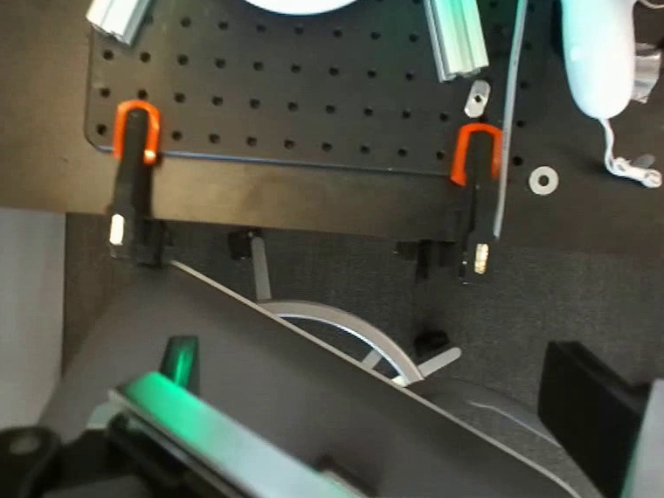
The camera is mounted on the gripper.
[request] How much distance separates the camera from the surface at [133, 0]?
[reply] Roughly 408 mm.
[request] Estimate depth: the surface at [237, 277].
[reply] It's roughly 1244 mm from the lens.
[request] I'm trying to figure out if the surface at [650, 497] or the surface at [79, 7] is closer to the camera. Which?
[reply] The surface at [650, 497] is in front.
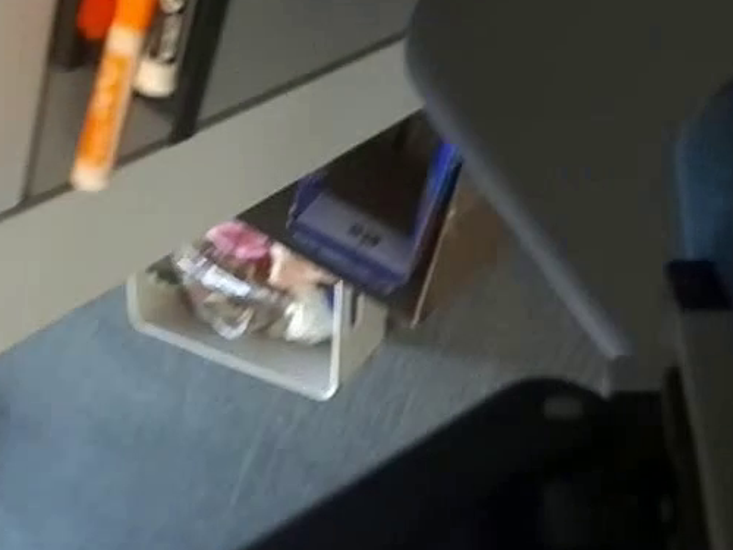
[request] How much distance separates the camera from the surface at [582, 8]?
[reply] Roughly 542 mm.
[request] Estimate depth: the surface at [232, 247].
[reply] It's roughly 1643 mm from the lens.
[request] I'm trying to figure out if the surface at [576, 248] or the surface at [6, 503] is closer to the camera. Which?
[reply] The surface at [576, 248] is in front.
